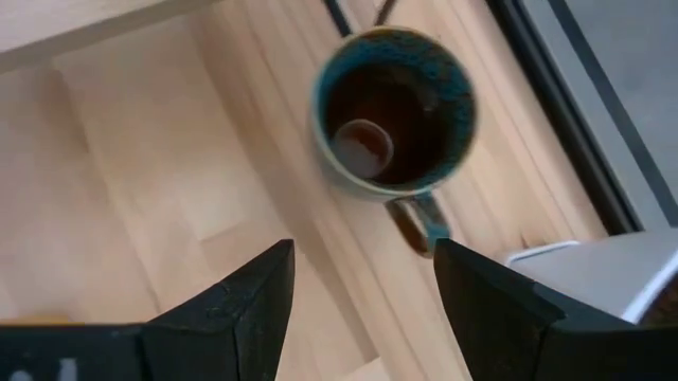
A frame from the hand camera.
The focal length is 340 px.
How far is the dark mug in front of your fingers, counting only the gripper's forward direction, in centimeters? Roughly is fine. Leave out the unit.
19
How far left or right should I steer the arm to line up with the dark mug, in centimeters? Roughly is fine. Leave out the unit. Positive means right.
+4
